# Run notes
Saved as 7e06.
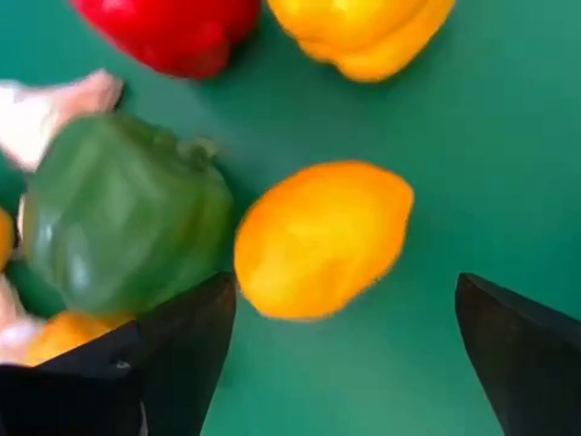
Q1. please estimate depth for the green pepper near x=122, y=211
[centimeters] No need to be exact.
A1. 15 centimetres.

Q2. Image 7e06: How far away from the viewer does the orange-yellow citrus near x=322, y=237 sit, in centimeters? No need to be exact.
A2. 13 centimetres.

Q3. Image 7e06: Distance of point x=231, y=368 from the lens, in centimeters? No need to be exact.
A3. 20 centimetres.

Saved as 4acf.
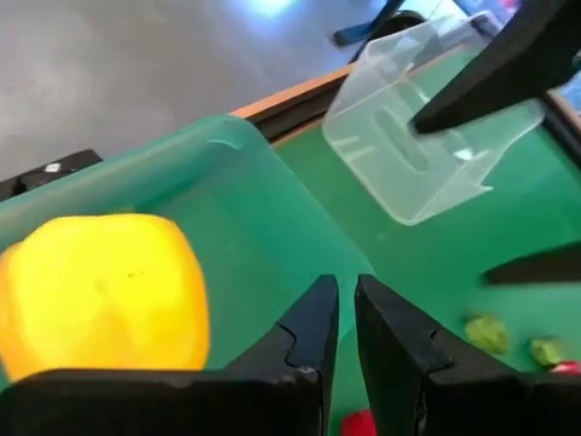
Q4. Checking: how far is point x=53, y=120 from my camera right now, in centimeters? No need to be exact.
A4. 114 centimetres.

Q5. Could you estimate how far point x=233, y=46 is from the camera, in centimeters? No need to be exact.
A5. 163 centimetres.

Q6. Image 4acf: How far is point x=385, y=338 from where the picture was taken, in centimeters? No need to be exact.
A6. 7 centimetres.

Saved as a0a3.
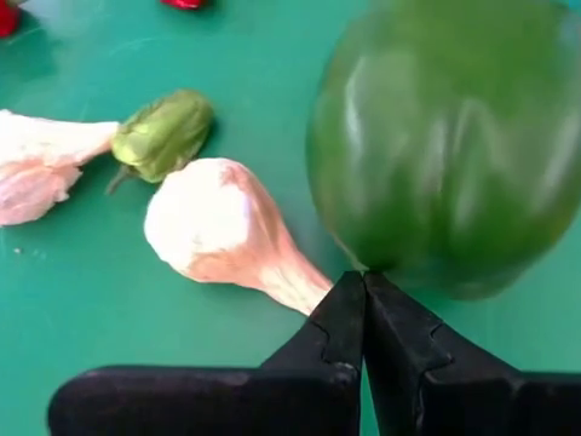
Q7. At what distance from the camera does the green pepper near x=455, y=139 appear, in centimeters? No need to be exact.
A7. 9 centimetres.

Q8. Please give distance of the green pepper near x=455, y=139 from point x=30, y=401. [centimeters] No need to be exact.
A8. 16 centimetres.

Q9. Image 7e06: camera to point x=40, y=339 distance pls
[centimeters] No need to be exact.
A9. 18 centimetres.

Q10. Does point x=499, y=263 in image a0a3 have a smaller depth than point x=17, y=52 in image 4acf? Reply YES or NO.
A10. YES.

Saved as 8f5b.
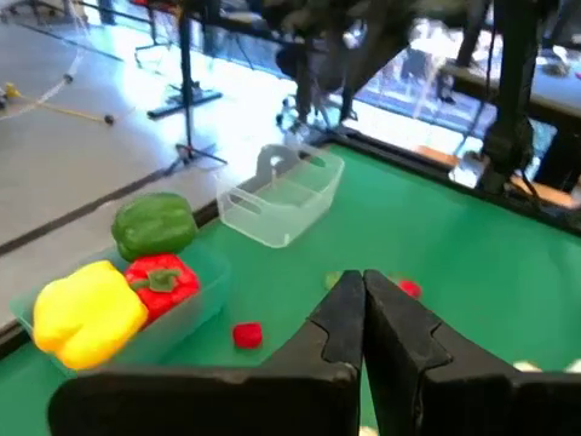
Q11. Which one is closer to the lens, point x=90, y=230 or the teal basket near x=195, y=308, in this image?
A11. The teal basket near x=195, y=308.

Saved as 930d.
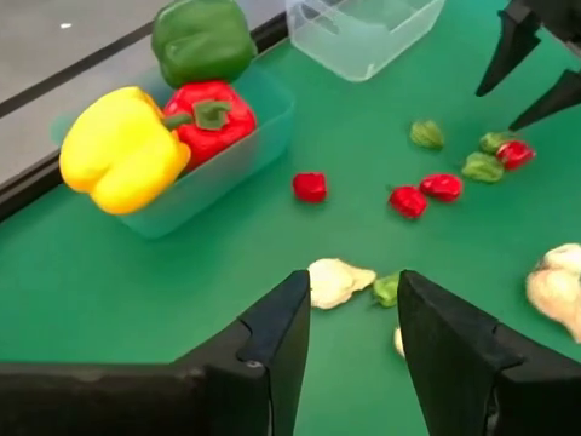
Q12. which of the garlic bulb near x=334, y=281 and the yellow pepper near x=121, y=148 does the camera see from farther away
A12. The garlic bulb.

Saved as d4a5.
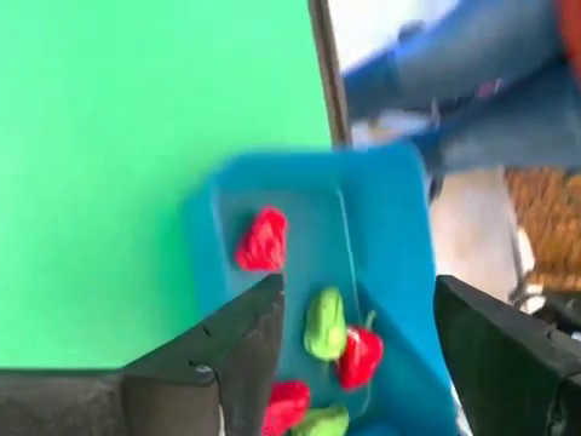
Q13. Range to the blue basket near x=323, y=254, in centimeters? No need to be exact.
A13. 26 centimetres.

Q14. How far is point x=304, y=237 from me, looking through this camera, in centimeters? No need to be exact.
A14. 25 centimetres.

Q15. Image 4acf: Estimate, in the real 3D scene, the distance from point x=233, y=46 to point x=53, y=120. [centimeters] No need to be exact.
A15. 78 centimetres.

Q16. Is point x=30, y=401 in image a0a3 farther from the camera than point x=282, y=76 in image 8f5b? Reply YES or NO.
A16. NO.

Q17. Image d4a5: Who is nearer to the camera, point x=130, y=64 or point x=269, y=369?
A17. Point x=269, y=369.

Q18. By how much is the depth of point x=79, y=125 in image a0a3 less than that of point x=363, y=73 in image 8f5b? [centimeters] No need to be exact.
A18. 16 centimetres.

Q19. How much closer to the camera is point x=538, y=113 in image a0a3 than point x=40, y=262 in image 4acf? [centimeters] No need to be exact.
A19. 5 centimetres.

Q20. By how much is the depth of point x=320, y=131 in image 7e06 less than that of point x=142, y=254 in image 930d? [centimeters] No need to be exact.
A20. 16 centimetres.

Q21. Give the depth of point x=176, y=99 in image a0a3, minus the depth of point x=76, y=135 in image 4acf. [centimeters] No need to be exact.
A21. -99 centimetres.

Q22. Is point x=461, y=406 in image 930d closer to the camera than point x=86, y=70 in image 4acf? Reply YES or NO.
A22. YES.

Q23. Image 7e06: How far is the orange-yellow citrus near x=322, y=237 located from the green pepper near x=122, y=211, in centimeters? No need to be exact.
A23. 7 centimetres.

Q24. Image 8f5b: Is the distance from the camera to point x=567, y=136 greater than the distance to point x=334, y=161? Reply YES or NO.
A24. YES.

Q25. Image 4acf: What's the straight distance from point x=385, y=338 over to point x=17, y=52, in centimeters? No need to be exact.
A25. 146 centimetres.

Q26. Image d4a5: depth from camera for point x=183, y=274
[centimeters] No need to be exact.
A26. 21 centimetres.

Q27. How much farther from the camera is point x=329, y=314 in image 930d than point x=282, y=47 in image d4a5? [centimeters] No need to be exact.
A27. 7 centimetres.

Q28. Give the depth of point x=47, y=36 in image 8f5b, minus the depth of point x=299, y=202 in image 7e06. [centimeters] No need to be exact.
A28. 405 centimetres.

